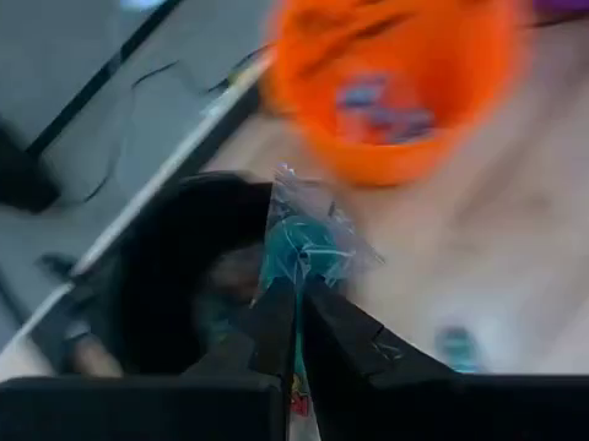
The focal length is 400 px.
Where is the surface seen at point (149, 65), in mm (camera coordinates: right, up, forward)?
(-572, 610, 1518)

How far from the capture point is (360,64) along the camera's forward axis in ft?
1.360

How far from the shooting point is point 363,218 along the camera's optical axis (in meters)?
0.395

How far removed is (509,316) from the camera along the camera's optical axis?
0.355m

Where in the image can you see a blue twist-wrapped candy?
(303, 245)

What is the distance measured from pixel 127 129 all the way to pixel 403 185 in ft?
4.396

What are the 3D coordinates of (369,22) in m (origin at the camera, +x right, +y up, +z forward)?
(0.070, 0.187, 0.381)

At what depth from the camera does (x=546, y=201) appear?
14.69 inches

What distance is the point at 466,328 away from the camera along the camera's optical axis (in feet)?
1.175

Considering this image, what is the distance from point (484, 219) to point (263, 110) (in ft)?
0.813

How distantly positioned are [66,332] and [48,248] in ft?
3.988

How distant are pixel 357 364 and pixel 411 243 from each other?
33.6cm

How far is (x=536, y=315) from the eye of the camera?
35.2 cm

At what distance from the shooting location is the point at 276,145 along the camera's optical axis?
0.429 m

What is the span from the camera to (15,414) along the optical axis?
0.033m

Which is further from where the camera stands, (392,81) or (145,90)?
(145,90)

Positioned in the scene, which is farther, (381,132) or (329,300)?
(381,132)

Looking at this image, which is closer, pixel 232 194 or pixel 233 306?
pixel 232 194
